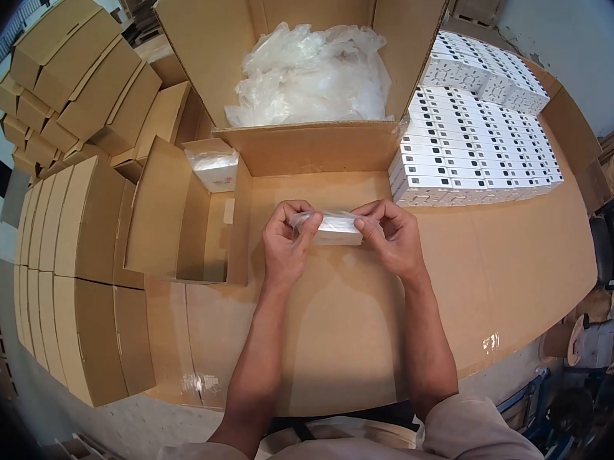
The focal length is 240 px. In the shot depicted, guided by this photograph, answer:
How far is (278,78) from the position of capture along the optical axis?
35.5 centimetres

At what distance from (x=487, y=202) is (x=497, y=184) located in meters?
0.07

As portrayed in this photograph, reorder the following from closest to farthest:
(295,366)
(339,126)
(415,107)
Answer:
(339,126) → (295,366) → (415,107)

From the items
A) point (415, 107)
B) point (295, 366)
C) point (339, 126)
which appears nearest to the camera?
point (339, 126)

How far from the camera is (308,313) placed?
1.247 ft

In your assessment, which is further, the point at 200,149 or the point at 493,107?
the point at 493,107

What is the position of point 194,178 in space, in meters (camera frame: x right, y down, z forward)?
(-0.194, -0.085, 0.365)

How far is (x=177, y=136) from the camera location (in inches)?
15.80

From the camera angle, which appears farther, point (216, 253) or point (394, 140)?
point (216, 253)

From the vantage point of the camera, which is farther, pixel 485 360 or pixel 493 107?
pixel 493 107

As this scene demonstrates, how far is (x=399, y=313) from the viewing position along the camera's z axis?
14.51 inches

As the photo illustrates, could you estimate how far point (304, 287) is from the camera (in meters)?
0.39

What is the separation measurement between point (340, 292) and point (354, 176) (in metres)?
0.22

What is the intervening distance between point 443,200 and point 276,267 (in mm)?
328

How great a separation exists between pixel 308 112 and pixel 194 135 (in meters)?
0.28

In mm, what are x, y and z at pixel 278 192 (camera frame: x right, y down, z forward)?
(-55, -70, 437)

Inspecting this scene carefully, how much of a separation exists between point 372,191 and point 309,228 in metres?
0.19

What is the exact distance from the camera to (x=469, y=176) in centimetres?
34.7

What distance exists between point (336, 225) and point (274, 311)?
0.492 feet

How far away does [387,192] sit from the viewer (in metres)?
0.43

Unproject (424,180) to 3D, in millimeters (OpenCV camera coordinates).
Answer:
(194, -80, 349)

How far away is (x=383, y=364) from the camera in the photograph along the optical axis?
34.5cm

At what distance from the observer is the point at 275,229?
0.32 meters
